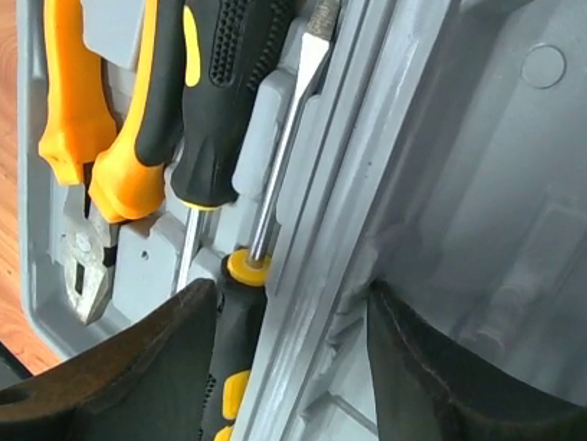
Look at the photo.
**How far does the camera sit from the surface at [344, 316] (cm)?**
14.3 cm.

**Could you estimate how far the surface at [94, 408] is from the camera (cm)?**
7.0 cm.

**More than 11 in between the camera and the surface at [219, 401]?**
No.

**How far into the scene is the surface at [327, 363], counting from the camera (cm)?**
14.9 cm.

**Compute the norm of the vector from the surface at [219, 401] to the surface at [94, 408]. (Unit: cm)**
10.7 cm.

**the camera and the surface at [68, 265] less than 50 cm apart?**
Yes.

